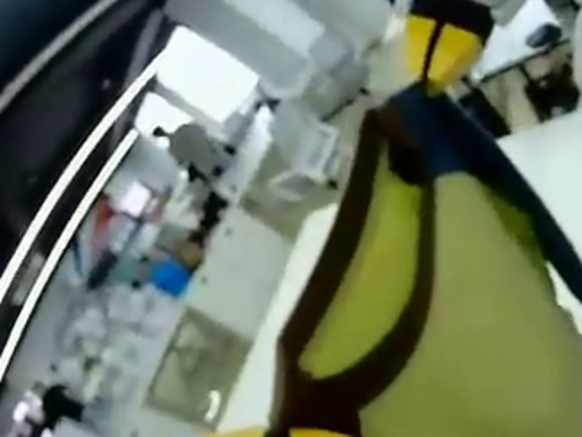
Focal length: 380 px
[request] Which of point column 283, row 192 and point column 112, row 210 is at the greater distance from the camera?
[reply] Point column 112, row 210.
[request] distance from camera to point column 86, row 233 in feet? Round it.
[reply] 20 feet.
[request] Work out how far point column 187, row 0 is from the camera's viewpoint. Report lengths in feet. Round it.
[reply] 13 feet.
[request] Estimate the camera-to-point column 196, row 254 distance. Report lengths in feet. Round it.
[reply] 9 feet.
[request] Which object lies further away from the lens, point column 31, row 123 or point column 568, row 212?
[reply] Point column 31, row 123.
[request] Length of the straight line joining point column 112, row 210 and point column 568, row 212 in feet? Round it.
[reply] 23 feet.
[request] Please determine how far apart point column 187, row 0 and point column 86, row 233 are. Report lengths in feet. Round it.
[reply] 14 feet.
